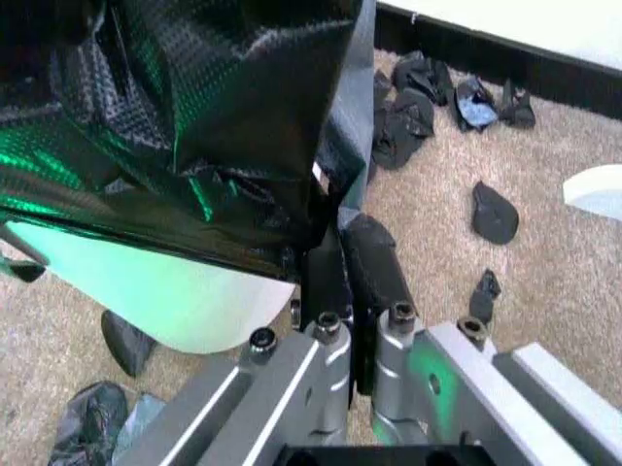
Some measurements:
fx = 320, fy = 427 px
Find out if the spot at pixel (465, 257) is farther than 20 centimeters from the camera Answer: yes
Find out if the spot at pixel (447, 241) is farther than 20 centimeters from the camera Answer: yes
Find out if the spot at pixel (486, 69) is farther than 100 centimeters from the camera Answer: no
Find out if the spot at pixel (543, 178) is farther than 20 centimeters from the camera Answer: yes
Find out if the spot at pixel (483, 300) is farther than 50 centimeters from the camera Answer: no
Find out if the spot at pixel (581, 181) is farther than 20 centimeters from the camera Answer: yes
